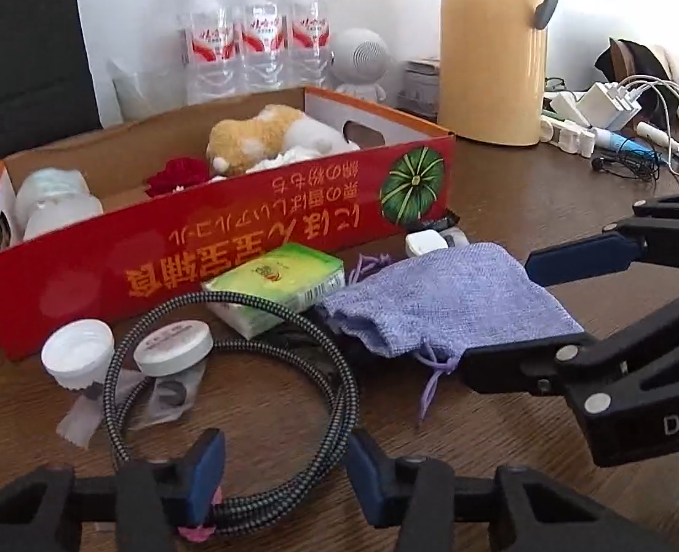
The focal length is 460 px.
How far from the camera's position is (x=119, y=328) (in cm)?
24.4

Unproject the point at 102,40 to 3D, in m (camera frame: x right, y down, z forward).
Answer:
(-0.268, -0.289, 0.443)

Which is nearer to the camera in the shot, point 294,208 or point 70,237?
point 70,237

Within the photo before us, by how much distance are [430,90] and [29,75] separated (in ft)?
1.71

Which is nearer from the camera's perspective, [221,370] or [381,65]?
[221,370]

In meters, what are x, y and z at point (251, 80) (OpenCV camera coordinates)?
(-0.100, -0.240, 0.519)

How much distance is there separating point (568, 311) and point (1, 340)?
342mm

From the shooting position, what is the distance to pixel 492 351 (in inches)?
6.19

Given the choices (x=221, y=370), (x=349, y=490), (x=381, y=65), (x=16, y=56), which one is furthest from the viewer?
(x=381, y=65)

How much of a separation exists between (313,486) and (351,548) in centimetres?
2.8

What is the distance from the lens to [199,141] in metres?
0.44

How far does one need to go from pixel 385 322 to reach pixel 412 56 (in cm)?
61.4

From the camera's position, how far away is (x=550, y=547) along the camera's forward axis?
0.193ft

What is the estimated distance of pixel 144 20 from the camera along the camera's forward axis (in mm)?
457

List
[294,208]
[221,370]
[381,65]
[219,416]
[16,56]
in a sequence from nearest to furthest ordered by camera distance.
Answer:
[219,416] < [221,370] < [294,208] < [16,56] < [381,65]

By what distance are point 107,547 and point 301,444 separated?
9.2cm

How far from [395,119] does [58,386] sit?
12.66 inches

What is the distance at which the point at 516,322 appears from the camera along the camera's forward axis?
9.62 inches

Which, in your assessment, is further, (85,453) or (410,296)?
(410,296)

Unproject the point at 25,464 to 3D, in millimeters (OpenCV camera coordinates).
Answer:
(-144, 84, 163)

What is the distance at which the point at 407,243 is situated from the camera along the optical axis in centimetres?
30.3

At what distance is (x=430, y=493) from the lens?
83 mm

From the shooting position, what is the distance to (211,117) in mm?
438
